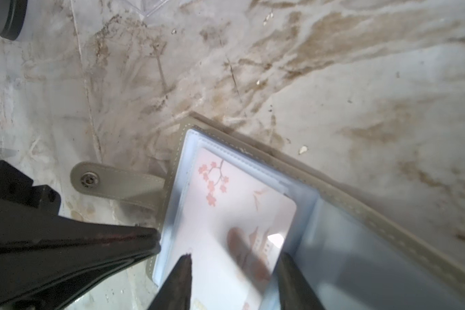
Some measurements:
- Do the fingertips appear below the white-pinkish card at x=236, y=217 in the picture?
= yes
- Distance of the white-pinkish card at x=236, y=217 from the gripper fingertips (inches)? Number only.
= 0.8
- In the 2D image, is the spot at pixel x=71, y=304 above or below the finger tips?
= below
